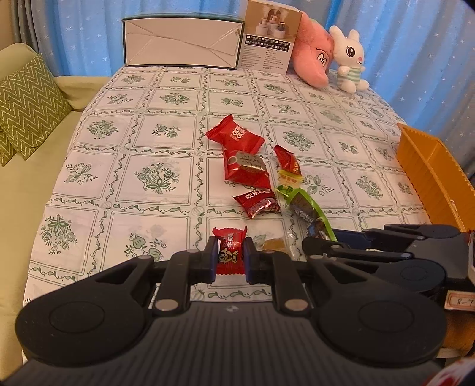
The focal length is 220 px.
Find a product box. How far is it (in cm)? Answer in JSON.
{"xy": [271, 24], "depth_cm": 41.6}
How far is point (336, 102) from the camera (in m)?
0.46
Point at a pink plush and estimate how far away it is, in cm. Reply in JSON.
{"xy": [312, 54], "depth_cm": 47.2}
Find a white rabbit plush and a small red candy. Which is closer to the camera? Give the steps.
White rabbit plush: pixel (348, 54), depth: about 44.7 cm
Small red candy: pixel (243, 168), depth: about 24.1 cm
Comparison: 24.1 < 44.7
Answer: small red candy
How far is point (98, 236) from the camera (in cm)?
19.4
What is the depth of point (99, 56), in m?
0.80
